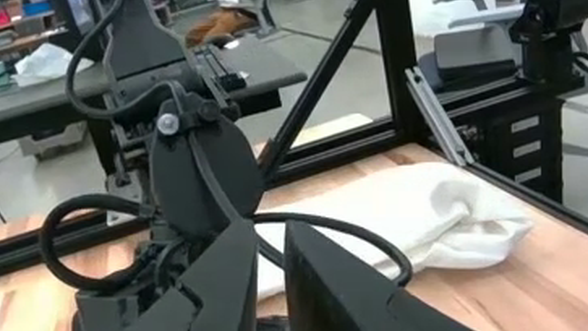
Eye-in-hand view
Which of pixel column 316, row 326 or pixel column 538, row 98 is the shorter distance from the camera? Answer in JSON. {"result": "pixel column 316, row 326"}
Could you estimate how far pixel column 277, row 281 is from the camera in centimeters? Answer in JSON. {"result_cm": 51.2}
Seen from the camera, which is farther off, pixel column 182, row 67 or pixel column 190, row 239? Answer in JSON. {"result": "pixel column 182, row 67"}
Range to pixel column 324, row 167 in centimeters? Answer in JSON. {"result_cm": 74.7}
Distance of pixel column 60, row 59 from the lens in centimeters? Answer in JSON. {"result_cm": 109.9}
